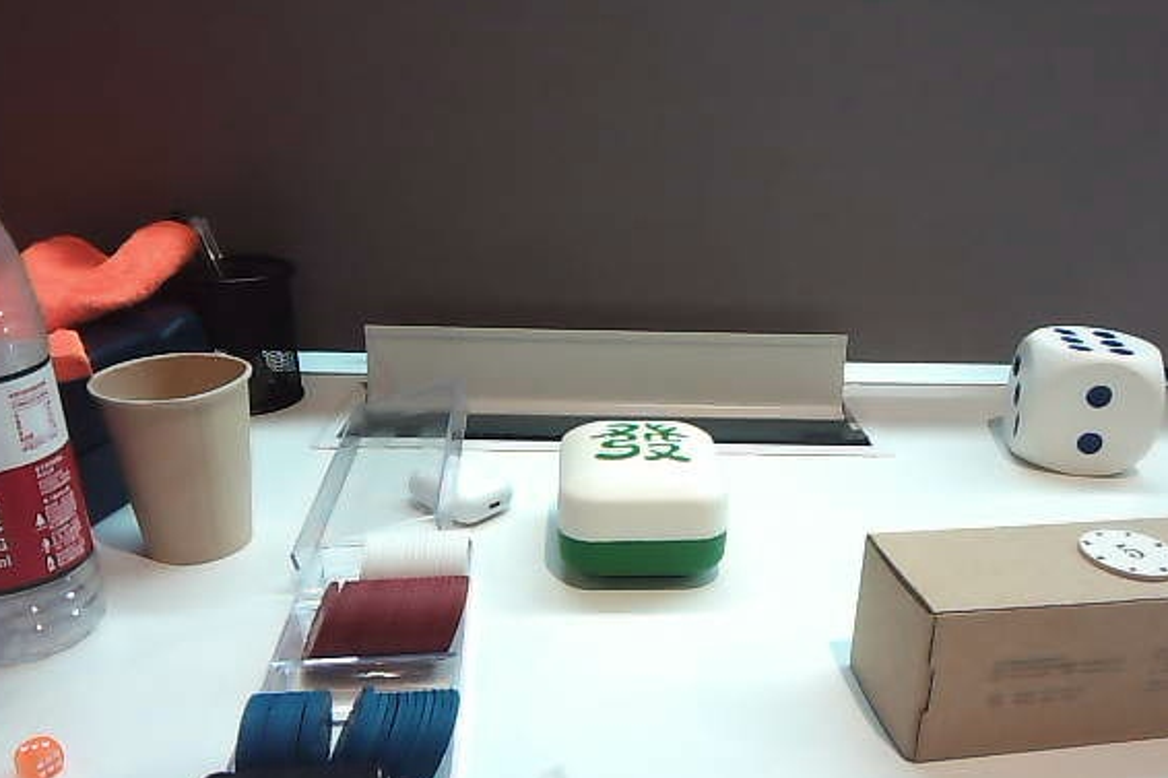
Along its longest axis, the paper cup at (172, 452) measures 11.0 cm.
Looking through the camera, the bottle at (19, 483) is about 38.0 cm away.
